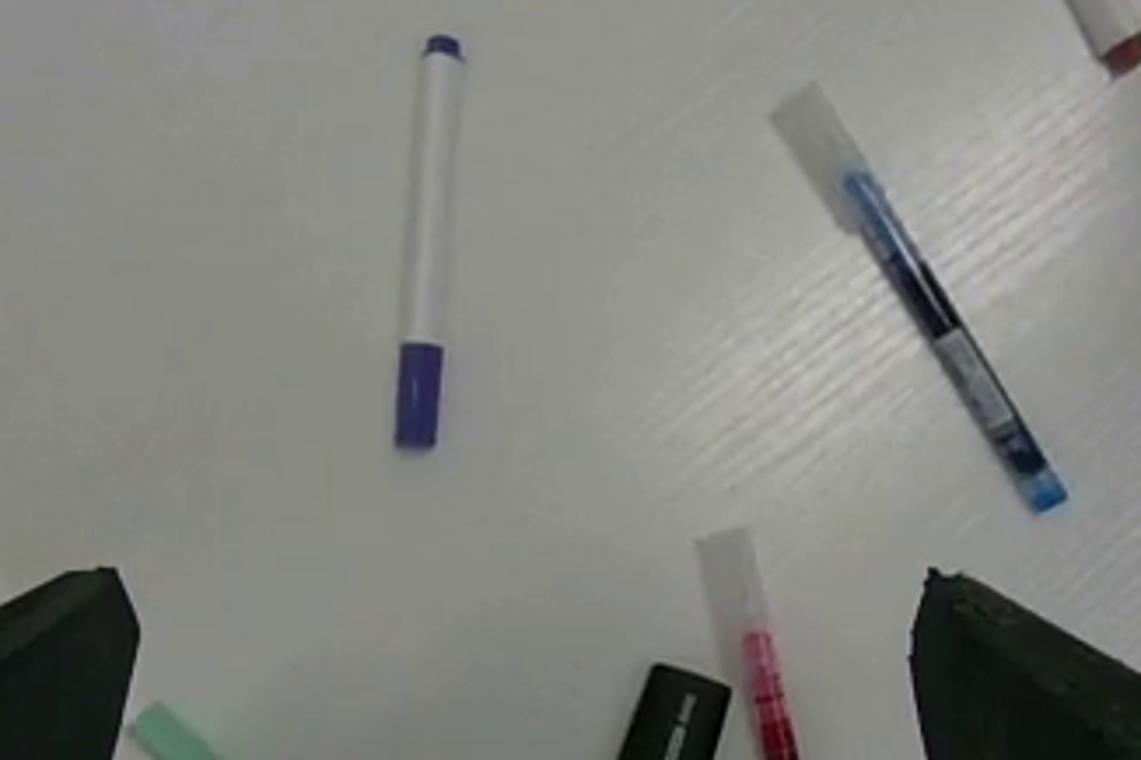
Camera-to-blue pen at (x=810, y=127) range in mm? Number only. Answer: 406
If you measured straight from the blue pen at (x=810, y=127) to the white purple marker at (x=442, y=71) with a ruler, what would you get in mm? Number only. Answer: 110
